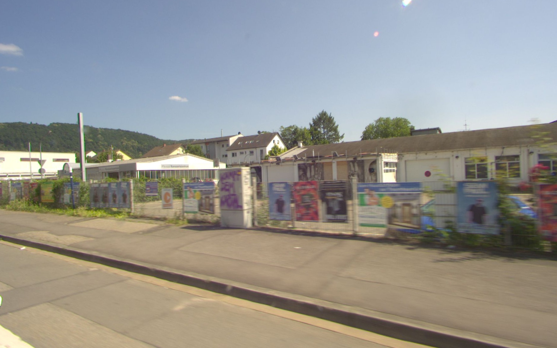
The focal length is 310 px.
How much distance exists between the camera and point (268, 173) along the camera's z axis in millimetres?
30865

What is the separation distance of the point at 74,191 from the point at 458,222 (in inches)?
504

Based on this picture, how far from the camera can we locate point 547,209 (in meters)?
4.78

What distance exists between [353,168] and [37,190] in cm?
2120

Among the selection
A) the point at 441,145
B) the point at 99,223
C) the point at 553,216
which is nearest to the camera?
the point at 553,216

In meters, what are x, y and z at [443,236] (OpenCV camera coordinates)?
(2.99, 1.09, 5.62)

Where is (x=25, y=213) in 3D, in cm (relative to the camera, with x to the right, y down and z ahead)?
(-981, 148, 1188)

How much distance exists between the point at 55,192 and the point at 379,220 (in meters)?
13.2

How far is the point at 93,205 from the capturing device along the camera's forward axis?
11.5 meters

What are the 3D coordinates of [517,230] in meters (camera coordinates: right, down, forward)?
(3.78, 0.86, 4.93)

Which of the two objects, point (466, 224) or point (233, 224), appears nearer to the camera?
point (466, 224)

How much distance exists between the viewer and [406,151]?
103 feet

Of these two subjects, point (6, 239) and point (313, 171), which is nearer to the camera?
point (6, 239)

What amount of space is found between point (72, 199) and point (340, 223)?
36.1ft

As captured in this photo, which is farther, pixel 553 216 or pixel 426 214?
pixel 426 214

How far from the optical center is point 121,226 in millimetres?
8403

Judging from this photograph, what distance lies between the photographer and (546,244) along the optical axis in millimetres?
4760

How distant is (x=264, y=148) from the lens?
3110 inches

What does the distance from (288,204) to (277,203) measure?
0.29m

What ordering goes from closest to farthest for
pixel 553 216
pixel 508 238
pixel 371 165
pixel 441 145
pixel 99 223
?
pixel 553 216 < pixel 508 238 < pixel 99 223 < pixel 371 165 < pixel 441 145

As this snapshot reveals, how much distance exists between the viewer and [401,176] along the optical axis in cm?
3095

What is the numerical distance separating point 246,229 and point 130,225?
3506 mm

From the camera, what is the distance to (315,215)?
676 centimetres
